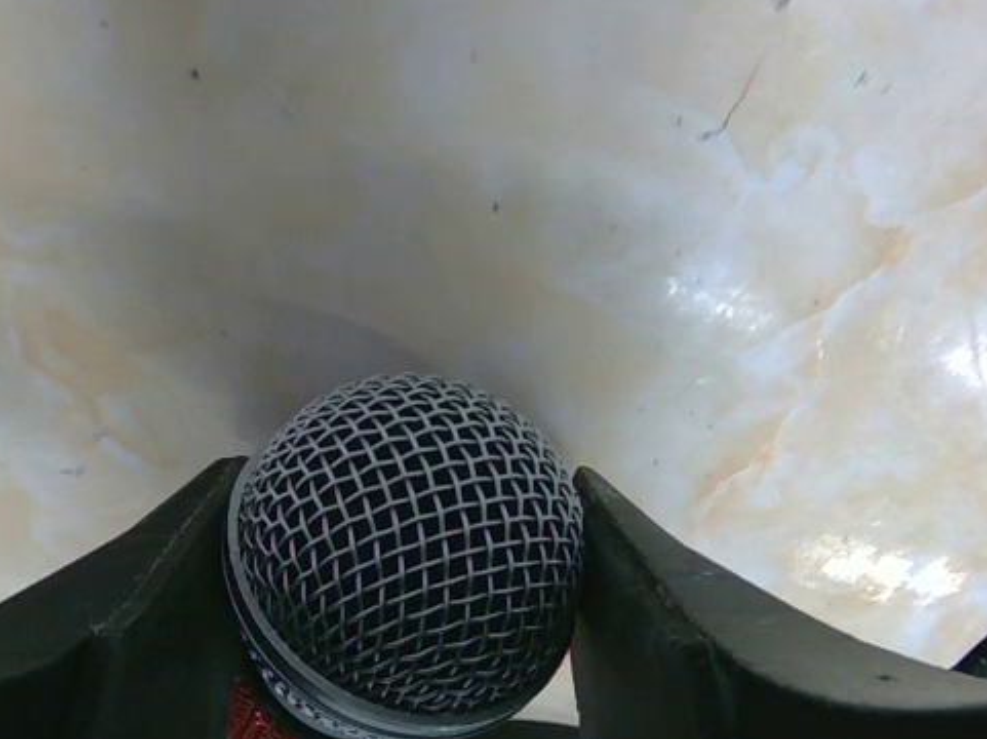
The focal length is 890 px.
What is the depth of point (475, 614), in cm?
11.2
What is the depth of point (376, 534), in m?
0.112
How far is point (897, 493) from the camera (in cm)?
15.0
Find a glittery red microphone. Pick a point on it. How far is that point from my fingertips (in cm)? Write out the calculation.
Where the fingertips would meet: at (402, 491), depth ≈ 14.9 cm
Glittery red microphone: at (403, 545), depth ≈ 11.2 cm
Ahead = object depth - fingertip depth = 11.2 - 14.9 = -3.7 cm
Right of the fingertips ≈ 0.0 cm
Down from the fingertips ≈ 0.2 cm
Straight-line distance = √(ahead² + right² + down²) = √((-3.7)² + 0.0² + 0.2²) = 3.7 cm
